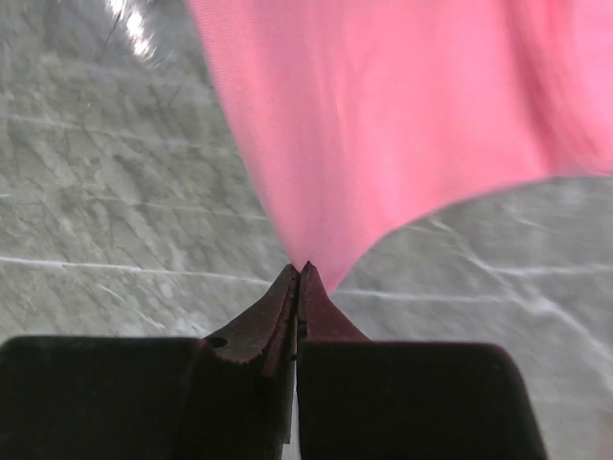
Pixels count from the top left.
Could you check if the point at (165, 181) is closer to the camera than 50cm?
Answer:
yep
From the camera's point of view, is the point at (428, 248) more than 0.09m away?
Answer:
yep
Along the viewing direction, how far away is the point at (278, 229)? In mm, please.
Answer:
About 212mm from the camera.
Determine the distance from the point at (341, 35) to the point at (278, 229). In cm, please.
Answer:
That's roughly 10.4cm.
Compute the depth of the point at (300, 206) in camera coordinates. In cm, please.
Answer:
20.5cm, roughly.
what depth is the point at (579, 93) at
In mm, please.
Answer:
The camera is 191mm from the point at (579, 93).
